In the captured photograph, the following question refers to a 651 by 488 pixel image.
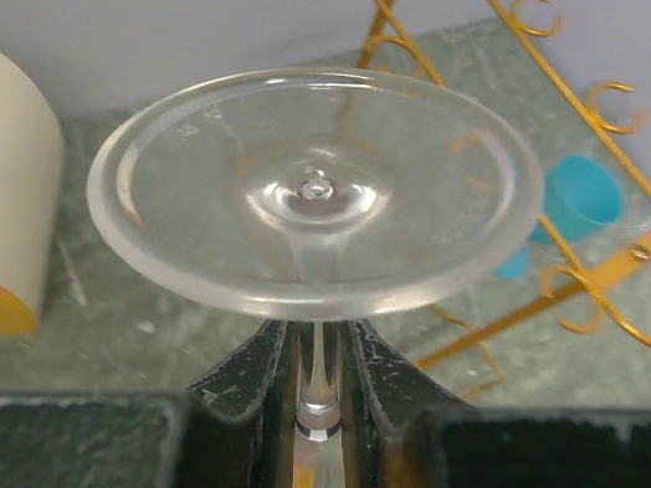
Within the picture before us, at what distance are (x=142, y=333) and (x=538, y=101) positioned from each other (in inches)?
28.04

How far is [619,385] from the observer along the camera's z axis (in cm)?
60.9

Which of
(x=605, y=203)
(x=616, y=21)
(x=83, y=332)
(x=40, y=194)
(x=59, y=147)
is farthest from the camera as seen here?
(x=616, y=21)

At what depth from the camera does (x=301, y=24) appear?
63.9 cm

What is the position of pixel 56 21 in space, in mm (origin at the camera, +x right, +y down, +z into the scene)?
(-255, -211, 459)

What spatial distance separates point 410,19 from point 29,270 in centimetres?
64.8

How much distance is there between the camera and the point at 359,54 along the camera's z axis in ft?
2.452

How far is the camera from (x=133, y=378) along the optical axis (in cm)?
46.9

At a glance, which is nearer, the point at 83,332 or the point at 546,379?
the point at 83,332

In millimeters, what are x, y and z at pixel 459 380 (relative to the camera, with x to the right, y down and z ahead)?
(153, 157, 555)

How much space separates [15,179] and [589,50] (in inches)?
35.01

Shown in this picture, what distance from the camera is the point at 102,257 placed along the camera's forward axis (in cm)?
51.1

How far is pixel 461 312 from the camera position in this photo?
1.953 feet

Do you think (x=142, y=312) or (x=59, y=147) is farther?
(x=142, y=312)

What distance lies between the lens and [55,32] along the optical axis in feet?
1.532

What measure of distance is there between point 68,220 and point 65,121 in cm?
13.3

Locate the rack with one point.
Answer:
(609, 142)

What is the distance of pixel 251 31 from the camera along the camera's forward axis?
60.6cm
